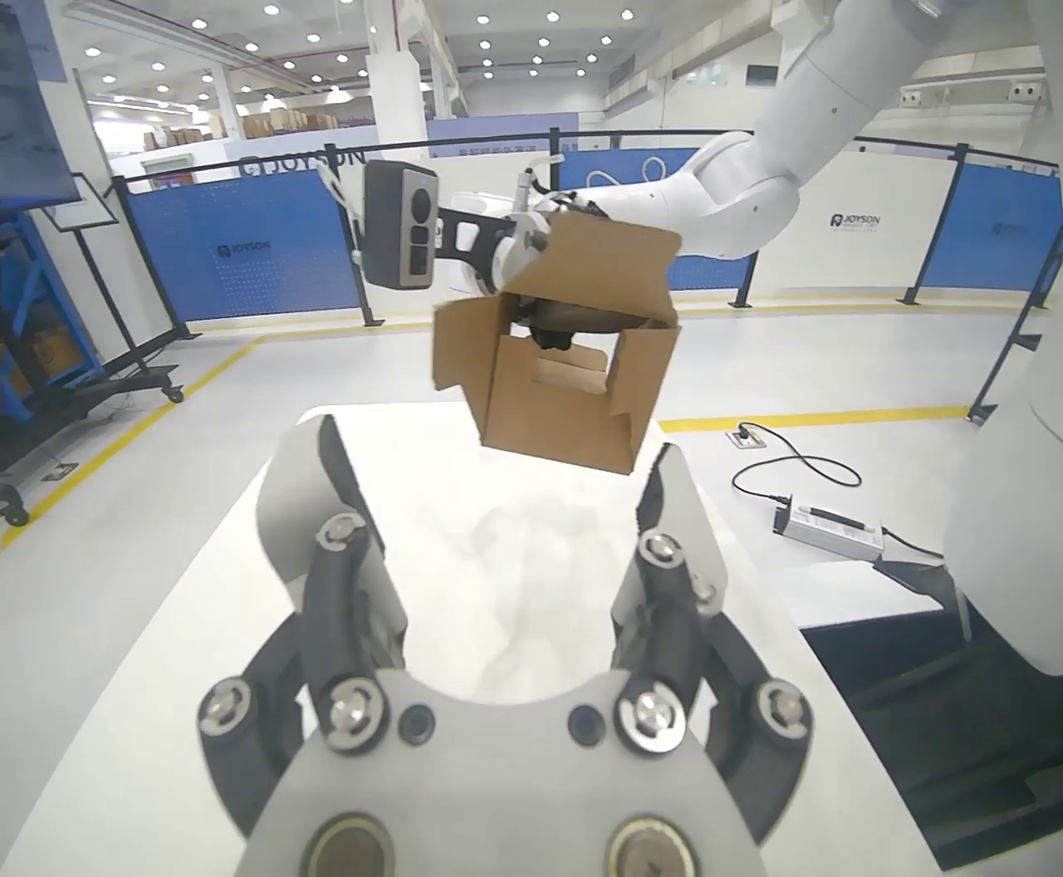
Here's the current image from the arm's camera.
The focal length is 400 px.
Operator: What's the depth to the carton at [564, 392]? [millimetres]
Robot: The carton at [564, 392] appears at a camera distance of 194mm.
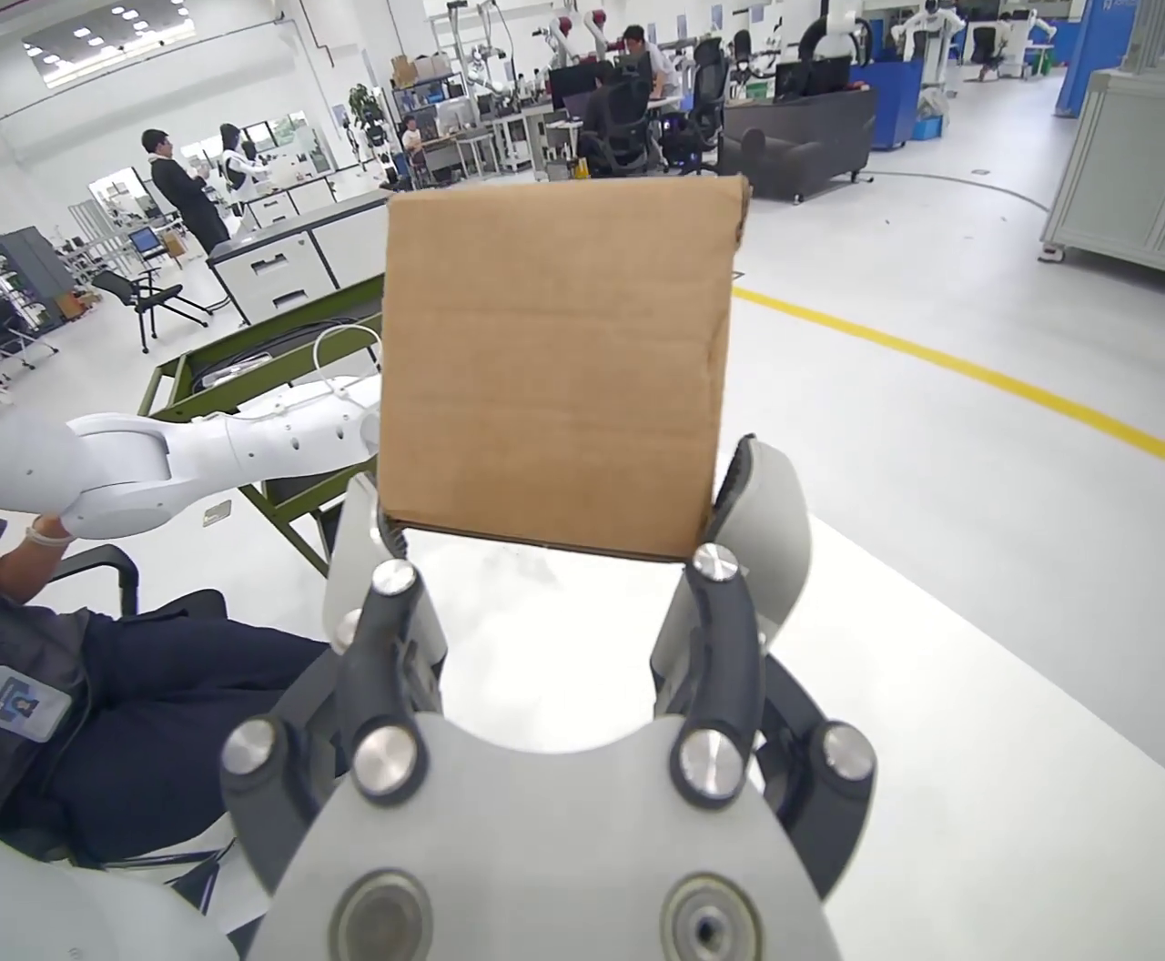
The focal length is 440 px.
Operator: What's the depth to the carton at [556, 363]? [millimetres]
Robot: The carton at [556, 363] appears at a camera distance of 91mm.
